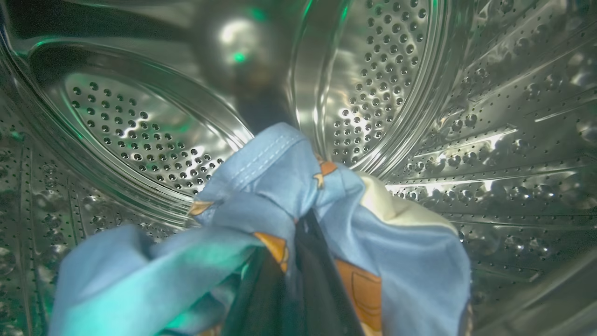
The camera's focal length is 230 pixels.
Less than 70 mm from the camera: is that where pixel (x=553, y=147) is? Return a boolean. false
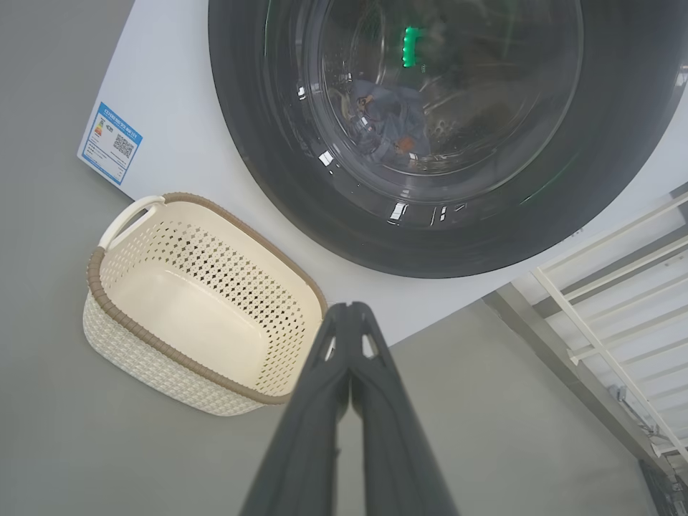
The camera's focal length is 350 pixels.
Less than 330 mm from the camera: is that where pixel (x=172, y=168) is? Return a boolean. false
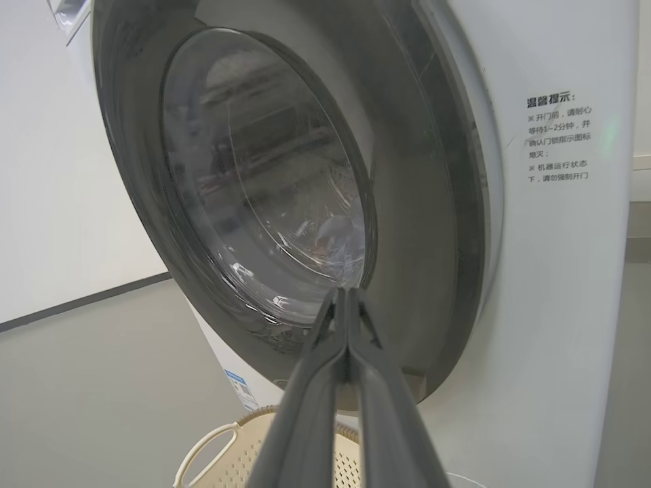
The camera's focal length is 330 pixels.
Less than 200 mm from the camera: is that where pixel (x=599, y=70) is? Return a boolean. true
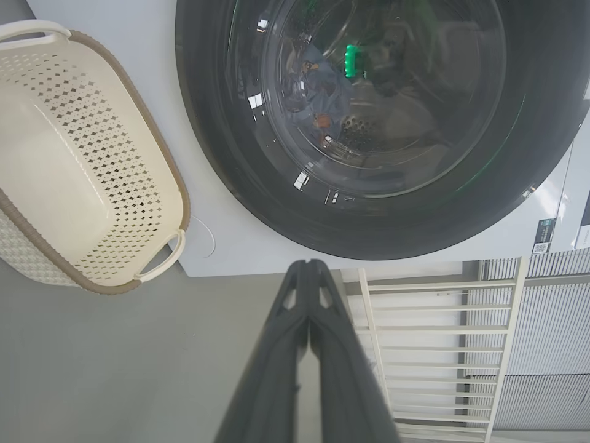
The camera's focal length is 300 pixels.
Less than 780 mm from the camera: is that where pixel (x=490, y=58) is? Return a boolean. true
